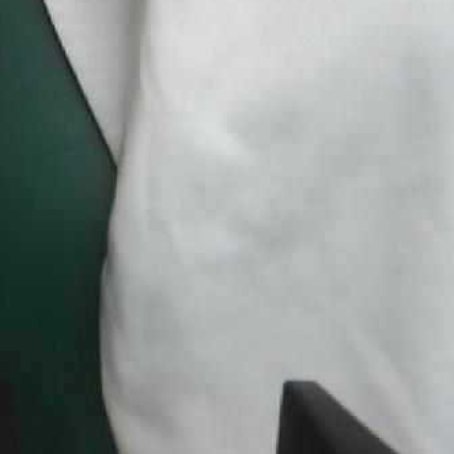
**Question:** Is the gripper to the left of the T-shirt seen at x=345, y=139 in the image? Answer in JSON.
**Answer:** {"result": true}

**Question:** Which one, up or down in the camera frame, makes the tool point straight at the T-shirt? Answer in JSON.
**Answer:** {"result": "up"}

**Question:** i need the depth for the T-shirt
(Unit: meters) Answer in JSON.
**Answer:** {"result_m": 0.195}

